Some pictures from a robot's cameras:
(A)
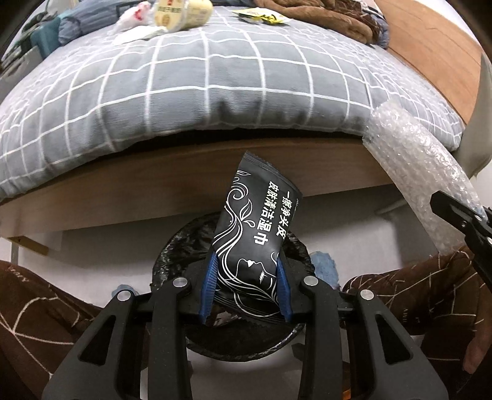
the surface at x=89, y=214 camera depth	260 millimetres
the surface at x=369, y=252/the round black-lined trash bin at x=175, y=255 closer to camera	The round black-lined trash bin at x=175, y=255
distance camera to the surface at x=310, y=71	147 millimetres
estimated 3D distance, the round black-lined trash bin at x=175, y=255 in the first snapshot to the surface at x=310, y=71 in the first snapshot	341 millimetres
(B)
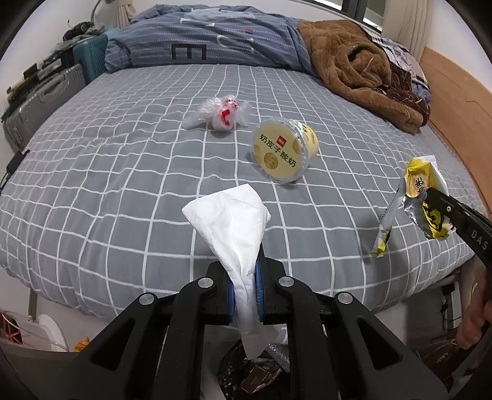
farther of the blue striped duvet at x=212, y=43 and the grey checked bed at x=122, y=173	The blue striped duvet
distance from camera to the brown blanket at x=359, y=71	533 millimetres
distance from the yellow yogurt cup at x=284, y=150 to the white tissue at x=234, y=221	152 millimetres
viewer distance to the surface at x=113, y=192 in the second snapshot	206 millimetres
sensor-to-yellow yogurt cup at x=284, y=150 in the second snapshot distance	226 millimetres
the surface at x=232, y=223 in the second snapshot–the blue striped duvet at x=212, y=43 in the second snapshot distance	822 millimetres
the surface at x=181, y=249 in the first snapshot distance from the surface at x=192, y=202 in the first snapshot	94 millimetres
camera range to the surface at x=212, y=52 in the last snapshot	601 millimetres
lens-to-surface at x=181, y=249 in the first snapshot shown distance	333 millimetres
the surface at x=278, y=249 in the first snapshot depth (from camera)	103 millimetres
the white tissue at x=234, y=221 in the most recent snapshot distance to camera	106 millimetres
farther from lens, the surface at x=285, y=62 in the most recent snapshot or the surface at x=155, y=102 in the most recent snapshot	The surface at x=285, y=62 in the most recent snapshot
